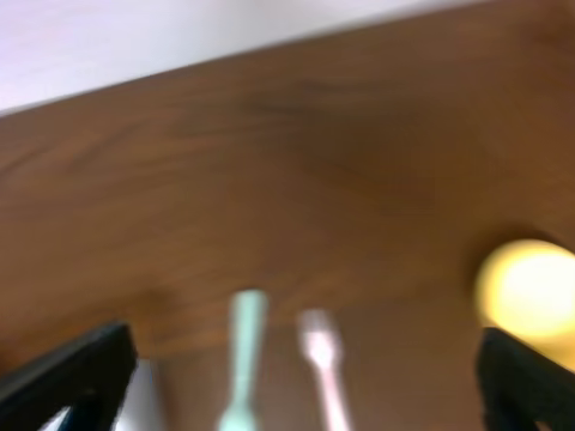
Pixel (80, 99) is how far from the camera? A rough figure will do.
50 cm or so.

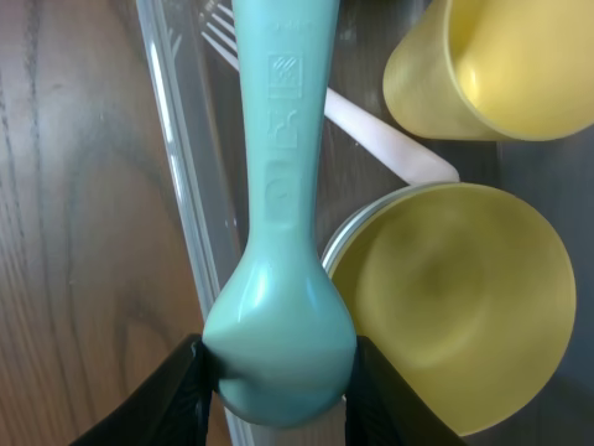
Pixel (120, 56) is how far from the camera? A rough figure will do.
20 cm or so.

